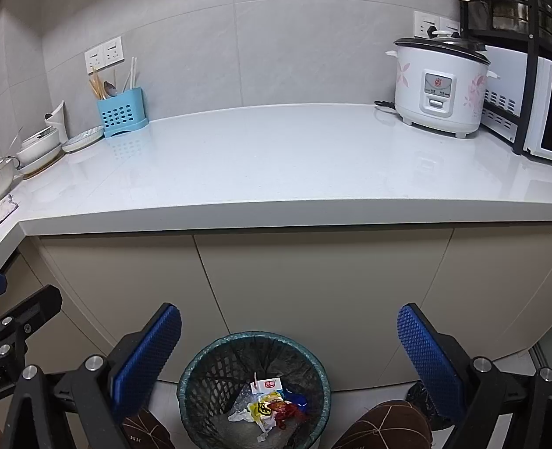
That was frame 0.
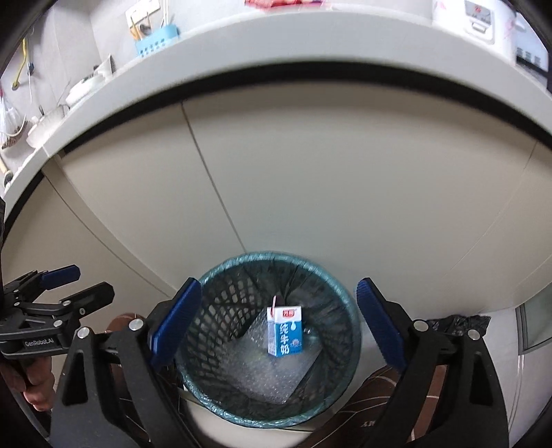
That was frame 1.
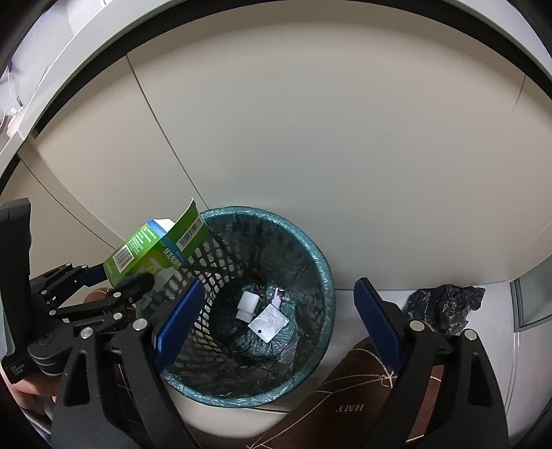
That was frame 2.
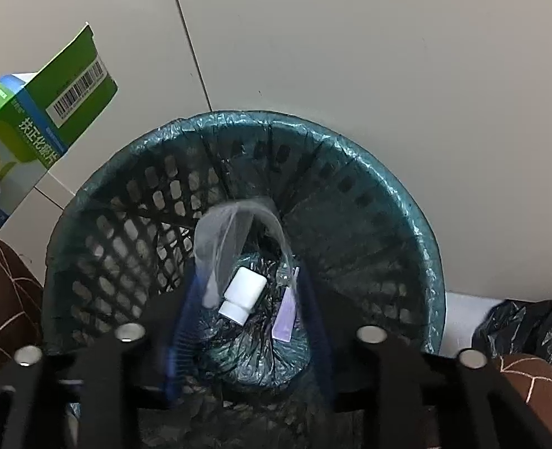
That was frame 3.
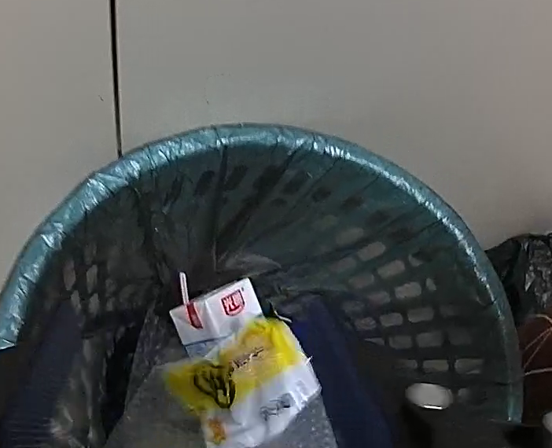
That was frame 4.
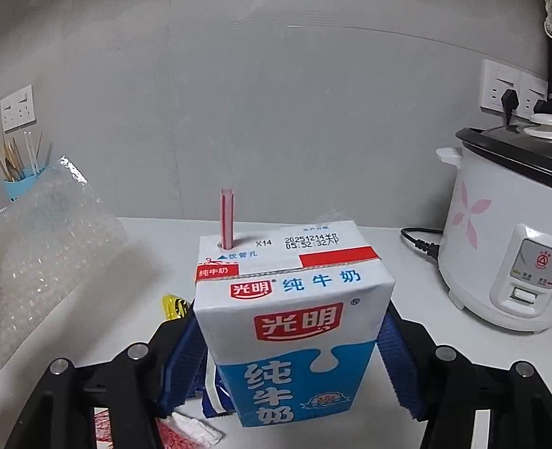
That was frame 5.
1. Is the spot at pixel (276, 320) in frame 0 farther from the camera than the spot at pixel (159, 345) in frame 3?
Yes.
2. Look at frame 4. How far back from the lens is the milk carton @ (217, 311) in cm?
About 37 cm.
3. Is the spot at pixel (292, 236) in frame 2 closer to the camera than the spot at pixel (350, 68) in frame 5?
Yes.
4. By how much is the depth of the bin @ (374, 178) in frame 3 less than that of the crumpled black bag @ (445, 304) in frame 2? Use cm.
25 cm.
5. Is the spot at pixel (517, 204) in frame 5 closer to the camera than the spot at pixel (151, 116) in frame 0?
Yes.
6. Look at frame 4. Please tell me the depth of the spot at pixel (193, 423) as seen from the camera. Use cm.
About 34 cm.
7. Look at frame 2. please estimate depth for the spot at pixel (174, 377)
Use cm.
About 19 cm.
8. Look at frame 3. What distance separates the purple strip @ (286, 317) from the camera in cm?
About 43 cm.
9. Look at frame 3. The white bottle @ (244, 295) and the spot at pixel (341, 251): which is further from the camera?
The white bottle @ (244, 295).
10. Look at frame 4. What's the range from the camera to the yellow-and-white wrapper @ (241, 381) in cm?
About 34 cm.
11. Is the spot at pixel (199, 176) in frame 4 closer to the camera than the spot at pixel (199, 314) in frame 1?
Yes.
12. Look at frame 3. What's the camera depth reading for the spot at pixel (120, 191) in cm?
About 26 cm.
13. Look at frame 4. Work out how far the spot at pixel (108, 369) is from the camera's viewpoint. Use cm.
About 34 cm.
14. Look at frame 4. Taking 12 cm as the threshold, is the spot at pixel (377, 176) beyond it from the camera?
Yes.
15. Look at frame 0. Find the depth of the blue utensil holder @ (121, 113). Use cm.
About 69 cm.
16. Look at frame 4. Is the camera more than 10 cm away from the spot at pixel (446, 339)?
Yes.
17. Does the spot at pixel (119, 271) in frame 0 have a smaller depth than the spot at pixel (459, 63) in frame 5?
No.
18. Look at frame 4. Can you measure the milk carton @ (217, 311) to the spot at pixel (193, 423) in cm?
About 9 cm.
